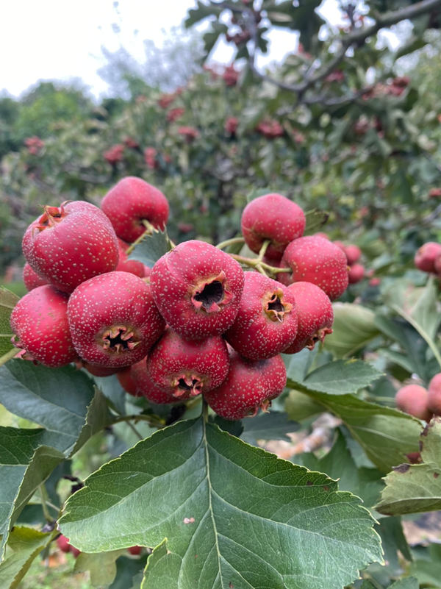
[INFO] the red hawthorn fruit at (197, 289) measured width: 1.0 in.
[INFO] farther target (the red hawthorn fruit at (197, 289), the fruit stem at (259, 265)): The fruit stem.
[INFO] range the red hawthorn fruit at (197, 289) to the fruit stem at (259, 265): 1.5 in.
